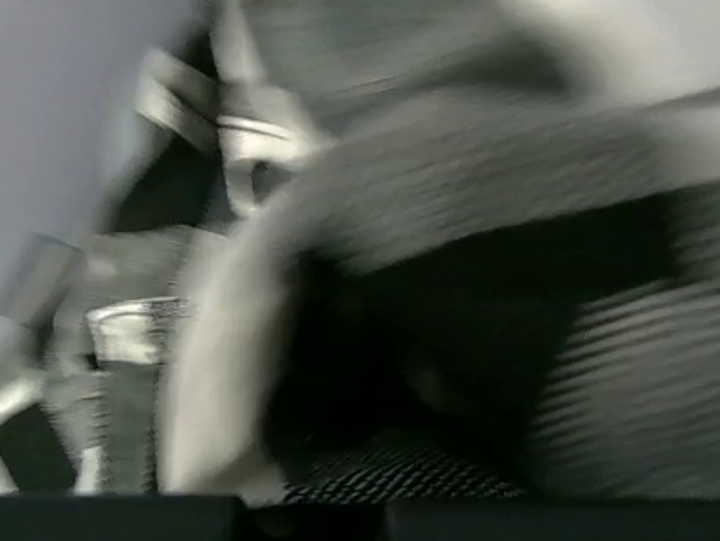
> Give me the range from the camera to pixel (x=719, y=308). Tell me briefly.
The distance between the lens and pixel (x=719, y=308) is 8.7 cm.
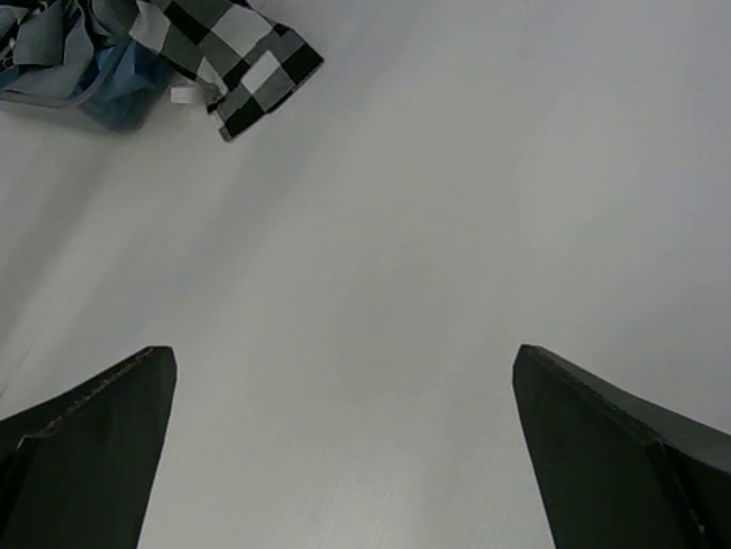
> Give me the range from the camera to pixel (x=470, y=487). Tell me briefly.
The distance between the lens and pixel (x=470, y=487) is 37.2 cm.
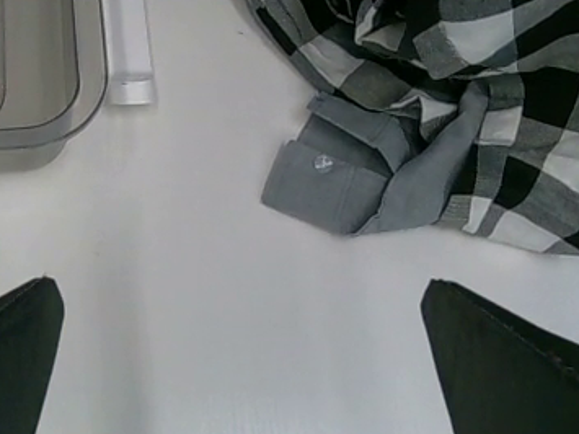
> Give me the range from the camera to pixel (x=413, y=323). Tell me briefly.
The distance between the lens and pixel (x=413, y=323) is 40.7 cm.
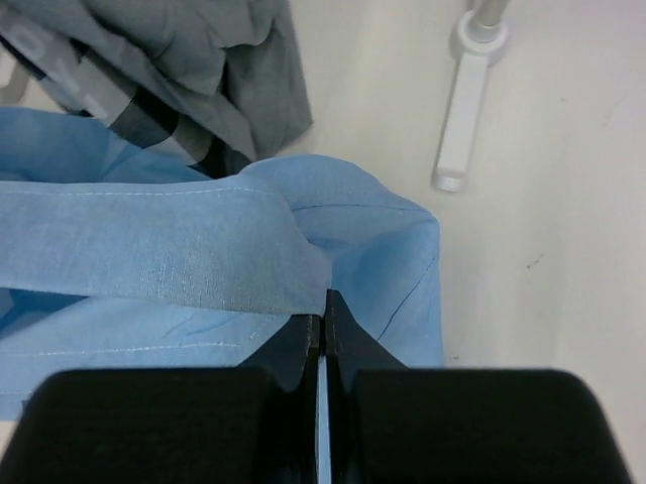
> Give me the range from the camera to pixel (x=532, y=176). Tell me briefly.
The distance between the lens and pixel (x=532, y=176) is 42.7 cm.
